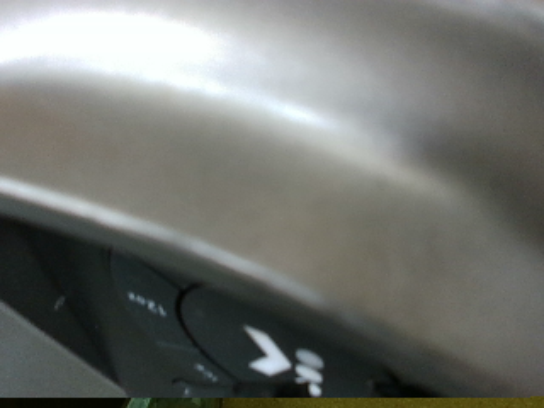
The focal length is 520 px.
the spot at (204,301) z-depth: 0.080 m
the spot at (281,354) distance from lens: 0.082 m
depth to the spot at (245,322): 0.079 m
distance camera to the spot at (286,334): 0.076 m
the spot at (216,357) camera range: 0.095 m
